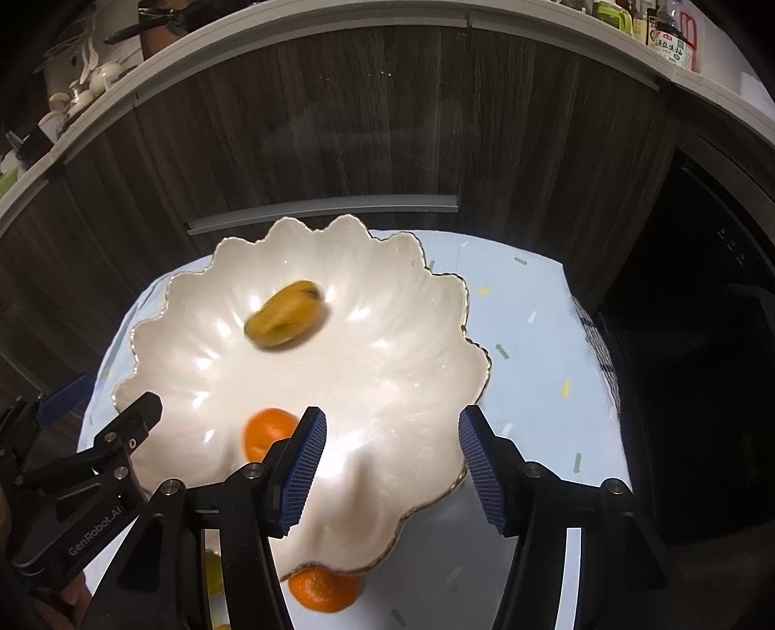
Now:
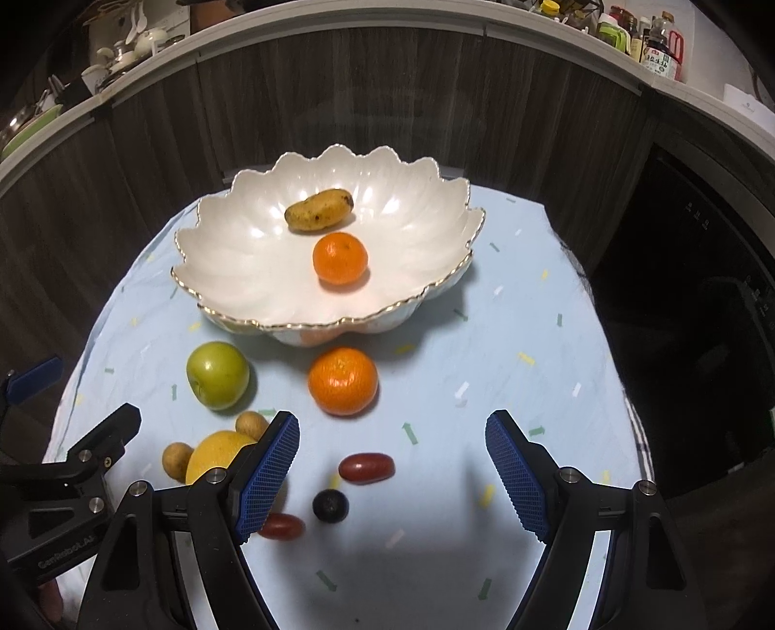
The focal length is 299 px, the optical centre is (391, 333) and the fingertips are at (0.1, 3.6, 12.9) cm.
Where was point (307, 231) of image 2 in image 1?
[272, 347]
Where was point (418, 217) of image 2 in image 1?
[400, 319]
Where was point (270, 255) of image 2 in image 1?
[228, 388]
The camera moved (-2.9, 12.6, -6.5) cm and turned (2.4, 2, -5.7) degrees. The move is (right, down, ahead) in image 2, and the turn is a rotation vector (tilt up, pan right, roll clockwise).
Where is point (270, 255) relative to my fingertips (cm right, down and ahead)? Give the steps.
Same point in image 1: (228, 388)
Lens distortion: too large to triangulate
Depth by eye ≈ 28.5 cm
Right of the camera ≈ -12.7 cm
Down from the camera ≈ -8.2 cm
From the fingertips = (right, down, depth) - fingertips = (-12.7, -8.2, 28.5) - (0.1, 3.6, 12.9) = (-12.8, -11.8, 15.6) cm
Between the fingers? no
